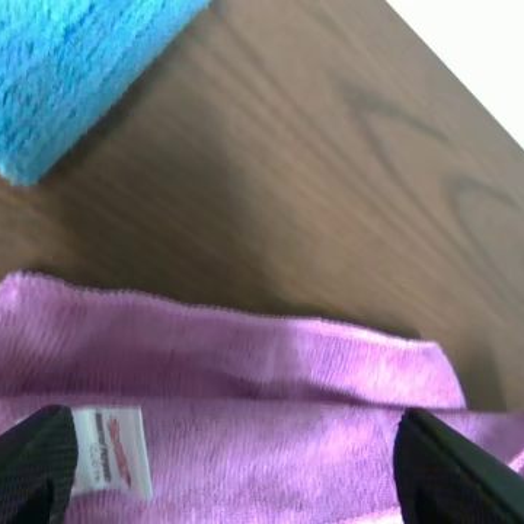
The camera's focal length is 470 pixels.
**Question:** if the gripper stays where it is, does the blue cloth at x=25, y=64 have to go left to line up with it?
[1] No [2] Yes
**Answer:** 1

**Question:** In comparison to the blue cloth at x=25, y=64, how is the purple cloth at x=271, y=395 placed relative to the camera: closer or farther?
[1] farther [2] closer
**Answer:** 1

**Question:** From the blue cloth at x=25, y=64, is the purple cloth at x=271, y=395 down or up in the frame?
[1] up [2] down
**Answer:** 2

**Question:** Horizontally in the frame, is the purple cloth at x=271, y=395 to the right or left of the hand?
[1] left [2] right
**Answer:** 2

